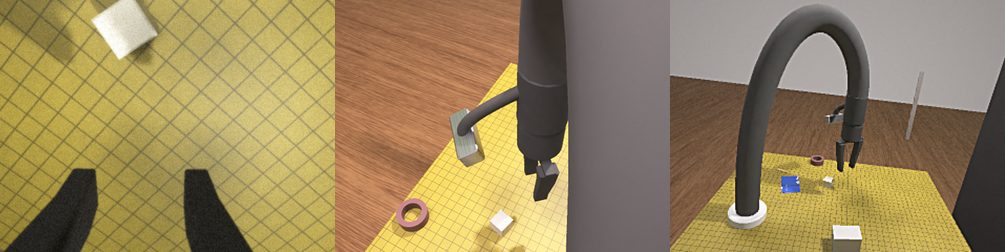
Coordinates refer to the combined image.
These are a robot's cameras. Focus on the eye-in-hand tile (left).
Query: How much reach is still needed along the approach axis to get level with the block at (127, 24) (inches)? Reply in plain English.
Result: Along where the gripper points, the separation between its tips and the block at (127, 24) is 2.4 in.
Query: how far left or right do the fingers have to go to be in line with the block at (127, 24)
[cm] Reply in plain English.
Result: Seen from the wrist camera, the block at (127, 24) is offset from the fingertips by 1.0 cm to the left.
